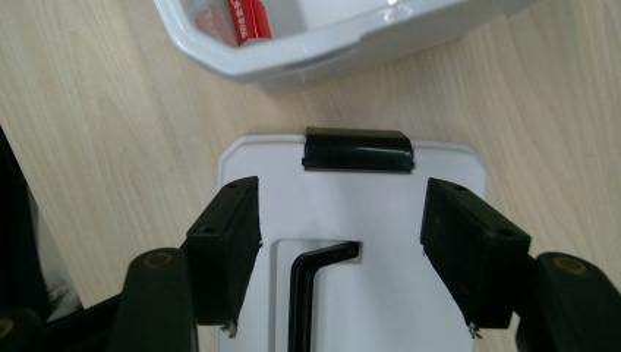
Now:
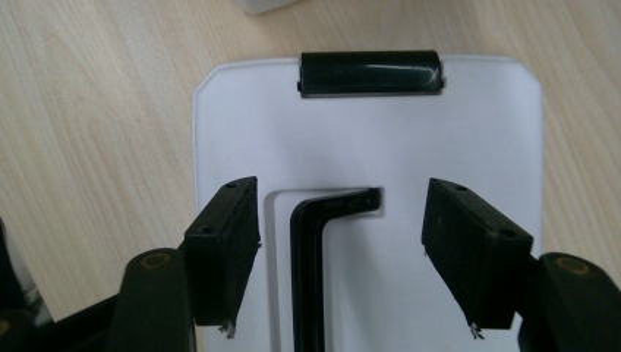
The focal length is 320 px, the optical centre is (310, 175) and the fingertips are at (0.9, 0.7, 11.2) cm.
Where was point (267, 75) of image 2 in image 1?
[279, 151]
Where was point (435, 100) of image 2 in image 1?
[407, 178]
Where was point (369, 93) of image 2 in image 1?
[357, 169]
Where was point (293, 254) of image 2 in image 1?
[292, 293]
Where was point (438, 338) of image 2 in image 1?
out of view
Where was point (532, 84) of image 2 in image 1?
[480, 171]
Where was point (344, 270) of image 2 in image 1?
[330, 304]
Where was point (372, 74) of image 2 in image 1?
[360, 154]
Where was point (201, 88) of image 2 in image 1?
[226, 156]
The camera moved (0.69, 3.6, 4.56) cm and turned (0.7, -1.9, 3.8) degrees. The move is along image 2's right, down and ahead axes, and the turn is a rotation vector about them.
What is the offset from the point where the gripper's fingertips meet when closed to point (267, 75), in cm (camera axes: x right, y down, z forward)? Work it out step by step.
Match in image 1: (279, 151)
Lens distortion: small
Without the rotation = (279, 151) rotated by (-0.7, 1.9, -3.8) degrees = (288, 157)
Shift in y = 157 - 75 = 82 px
Pixels from centre = 157 - 175 = -18 px
Depth = (focal length * move down - pixels from centre * move ahead) / shift = (320 * 3.6 - (-18) * 4.56) / 82 = (1152 - (-82.08)) / 82 = 1234.08 / 82 = 15.0 cm
Right of the camera = (x - centre x) * depth / focal length = (267 - 310) * 15.0 / 320 = -2.0 cm
Down from the camera = (y - centre y) * depth / focal length = (75 - 175) * 15.0 / 320 = -4.7 cm
Offset = (right, down, depth) - fingertips = (-2.0, -4.7, 15.0) - (0.9, 0.7, 11.2) = (-2.9, -5.4, 3.8) cm
Between the fingers? no
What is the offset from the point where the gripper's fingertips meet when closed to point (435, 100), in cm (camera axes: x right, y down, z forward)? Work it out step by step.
Match in image 1: (407, 178)
Lens distortion: small
Without the rotation = (407, 178) rotated by (-0.7, 1.9, -3.8) degrees = (419, 175)
Shift in y = 175 - 100 = 75 px
Pixels from centre = 175 - 175 = 0 px
Depth = (focal length * move down - pixels from centre * move ahead) / shift = (320 * 3.6 - 0 * 4.56) / 75 = (1152 - 0) / 75 = 1152 / 75 = 15.4 cm
Right of the camera = (x - centre x) * depth / focal length = (435 - 310) * 15.4 / 320 = 6.0 cm
Down from the camera = (y - centre y) * depth / focal length = (100 - 175) * 15.4 / 320 = -3.6 cm
Offset = (right, down, depth) - fingertips = (6.0, -3.6, 15.4) - (0.9, 0.7, 11.2) = (5.1, -4.3, 4.2) cm
Between the fingers? no
